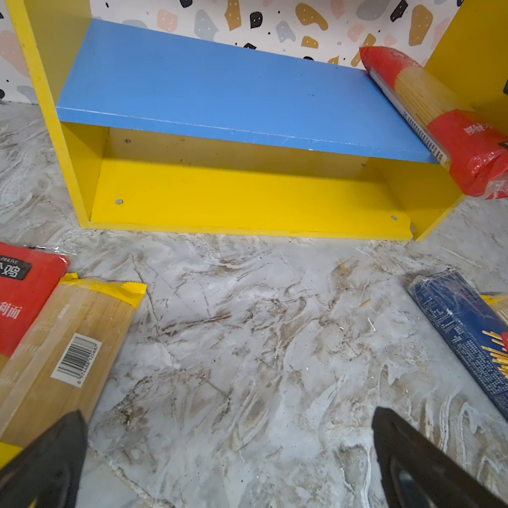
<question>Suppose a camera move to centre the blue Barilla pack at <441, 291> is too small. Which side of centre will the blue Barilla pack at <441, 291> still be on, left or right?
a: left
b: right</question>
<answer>b</answer>
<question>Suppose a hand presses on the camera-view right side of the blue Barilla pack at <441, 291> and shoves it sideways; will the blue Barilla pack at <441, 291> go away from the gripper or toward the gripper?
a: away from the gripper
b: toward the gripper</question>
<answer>b</answer>
